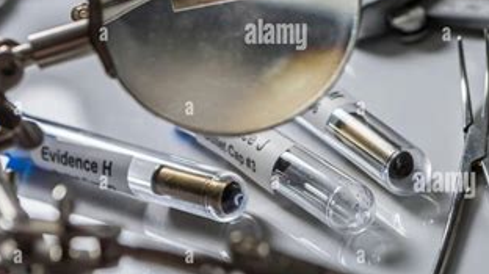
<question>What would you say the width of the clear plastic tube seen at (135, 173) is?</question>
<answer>It's about 1.7 cm across.</answer>
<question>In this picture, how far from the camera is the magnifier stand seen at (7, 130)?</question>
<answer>48.0 cm from the camera.</answer>
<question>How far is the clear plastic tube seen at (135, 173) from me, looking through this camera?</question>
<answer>Close to 52.5 cm.</answer>
